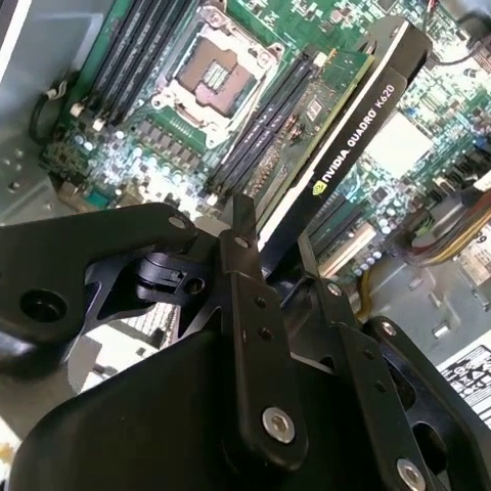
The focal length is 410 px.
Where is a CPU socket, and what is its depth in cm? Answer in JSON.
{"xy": [219, 74], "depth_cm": 32.6}
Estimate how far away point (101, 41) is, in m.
0.318
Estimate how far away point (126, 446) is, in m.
0.056
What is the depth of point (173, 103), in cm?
33.7
